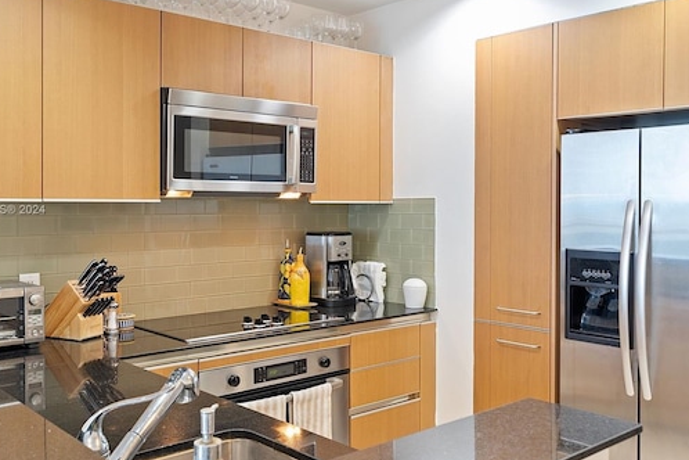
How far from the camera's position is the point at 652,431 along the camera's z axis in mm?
2689

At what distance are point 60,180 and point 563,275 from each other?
81.2 inches

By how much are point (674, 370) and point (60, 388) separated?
83.7 inches

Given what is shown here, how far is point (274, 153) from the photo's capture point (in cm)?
320

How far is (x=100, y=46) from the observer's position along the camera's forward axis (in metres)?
2.65

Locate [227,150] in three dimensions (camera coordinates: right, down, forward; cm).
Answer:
(-51, -35, 301)

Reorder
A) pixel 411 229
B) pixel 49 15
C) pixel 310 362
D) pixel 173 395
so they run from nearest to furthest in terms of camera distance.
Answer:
pixel 173 395, pixel 49 15, pixel 310 362, pixel 411 229

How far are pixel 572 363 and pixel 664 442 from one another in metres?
0.45

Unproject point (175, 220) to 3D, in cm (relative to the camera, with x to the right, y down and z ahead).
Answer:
(-82, -4, 332)

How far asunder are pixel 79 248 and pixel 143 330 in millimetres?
456

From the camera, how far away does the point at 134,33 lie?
2744mm

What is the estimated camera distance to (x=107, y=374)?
7.05 feet

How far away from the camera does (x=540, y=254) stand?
3138 mm

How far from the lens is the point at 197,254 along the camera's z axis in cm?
341

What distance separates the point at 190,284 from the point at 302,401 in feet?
2.75

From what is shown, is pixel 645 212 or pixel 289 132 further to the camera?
pixel 289 132

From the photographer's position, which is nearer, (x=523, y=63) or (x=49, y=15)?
(x=49, y=15)

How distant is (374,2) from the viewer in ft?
12.3

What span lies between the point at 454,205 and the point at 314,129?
81 cm

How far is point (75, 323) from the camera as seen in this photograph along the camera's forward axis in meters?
2.63

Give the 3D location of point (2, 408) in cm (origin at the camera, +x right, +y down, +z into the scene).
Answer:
(-58, 30, 115)

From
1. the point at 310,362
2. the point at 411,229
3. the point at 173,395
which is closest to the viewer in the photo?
the point at 173,395

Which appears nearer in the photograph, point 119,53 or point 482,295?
point 119,53
